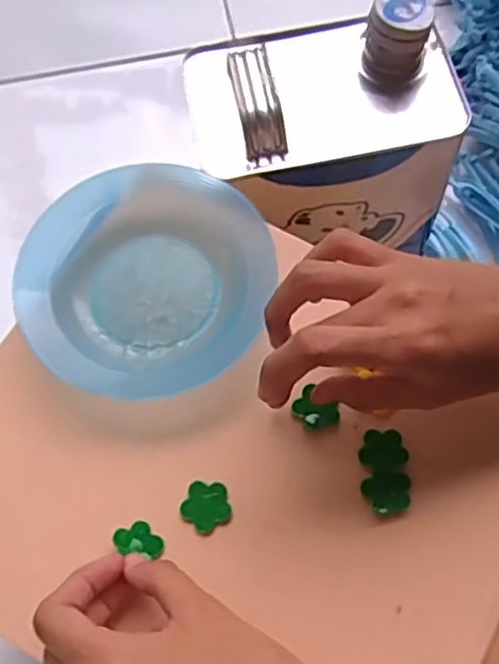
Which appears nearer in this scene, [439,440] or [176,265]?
[439,440]

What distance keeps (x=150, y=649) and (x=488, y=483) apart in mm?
169

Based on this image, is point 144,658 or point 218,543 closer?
point 144,658

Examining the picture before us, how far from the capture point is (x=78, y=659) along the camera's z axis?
24.7 centimetres

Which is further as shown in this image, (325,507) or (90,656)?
(325,507)

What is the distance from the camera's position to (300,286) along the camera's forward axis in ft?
0.949

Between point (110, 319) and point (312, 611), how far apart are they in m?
0.175

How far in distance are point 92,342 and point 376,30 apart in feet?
0.810

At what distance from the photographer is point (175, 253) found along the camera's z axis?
368 mm

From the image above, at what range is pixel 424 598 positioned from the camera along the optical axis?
0.993ft

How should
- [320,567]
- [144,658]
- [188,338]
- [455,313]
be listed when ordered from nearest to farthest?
[144,658] < [455,313] < [320,567] < [188,338]

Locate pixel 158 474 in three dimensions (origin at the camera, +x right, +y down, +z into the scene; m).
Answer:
(-0.044, 0.069, 0.332)

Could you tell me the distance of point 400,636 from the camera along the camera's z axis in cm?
29.8

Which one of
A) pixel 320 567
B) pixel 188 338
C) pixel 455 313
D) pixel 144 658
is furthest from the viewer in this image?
pixel 188 338

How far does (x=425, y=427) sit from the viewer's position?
12.91 inches

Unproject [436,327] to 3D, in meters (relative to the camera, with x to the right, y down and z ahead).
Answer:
(0.075, -0.002, 0.271)

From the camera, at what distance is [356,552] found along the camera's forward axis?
1.028ft

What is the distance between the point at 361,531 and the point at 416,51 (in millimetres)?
282

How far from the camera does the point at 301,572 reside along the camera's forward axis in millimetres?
312

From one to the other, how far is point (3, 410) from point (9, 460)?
2.5 cm

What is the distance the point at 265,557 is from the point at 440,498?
0.283 ft

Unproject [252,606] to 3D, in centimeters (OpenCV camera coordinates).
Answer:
(0.1, 12.4, 30.8)

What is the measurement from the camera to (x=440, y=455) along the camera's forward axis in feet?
1.060
